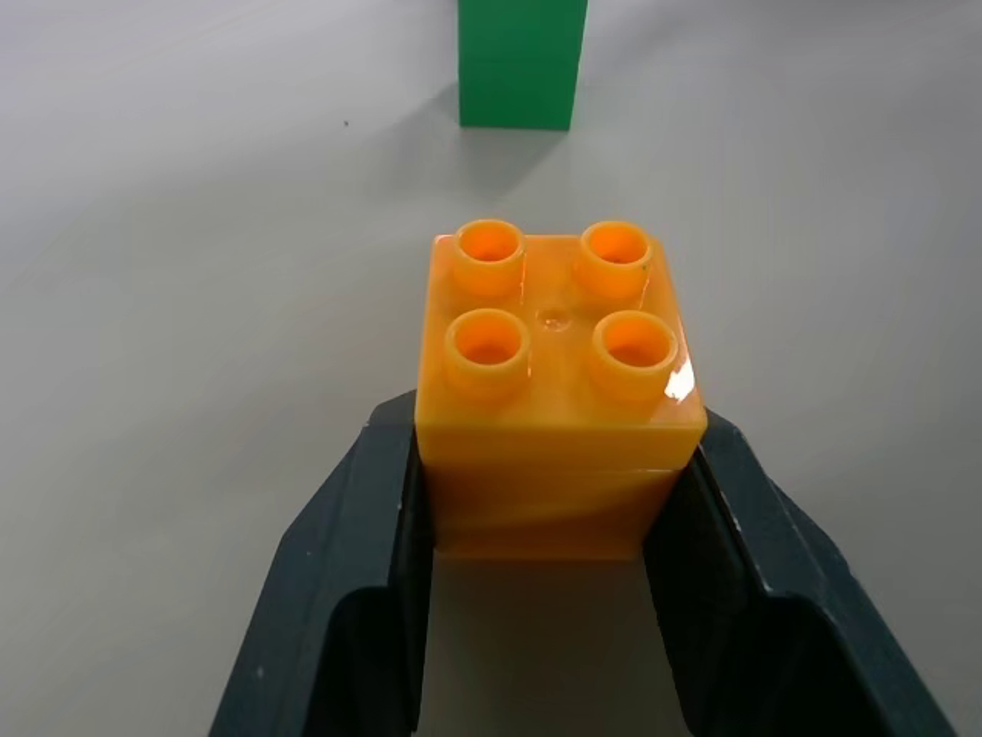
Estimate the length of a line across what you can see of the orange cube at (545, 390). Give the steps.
Actual size ≈ 3.3 cm
Endpoints: (418, 389), (699, 392)
Size in pixels = √((699 - 418)² + (392 - 389)²) = 281 px
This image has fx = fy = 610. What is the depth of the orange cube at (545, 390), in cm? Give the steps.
Depth = focal length · actual size / size in pixels = 610 · 3.3 / 281 = 7.2 cm
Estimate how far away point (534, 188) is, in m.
0.157
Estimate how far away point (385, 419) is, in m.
0.080
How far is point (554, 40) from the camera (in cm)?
14.8
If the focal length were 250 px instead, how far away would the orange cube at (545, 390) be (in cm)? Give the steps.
Depth = focal length · actual size / size in pixels = 250 · 3.3 / 281 = 2.9 cm
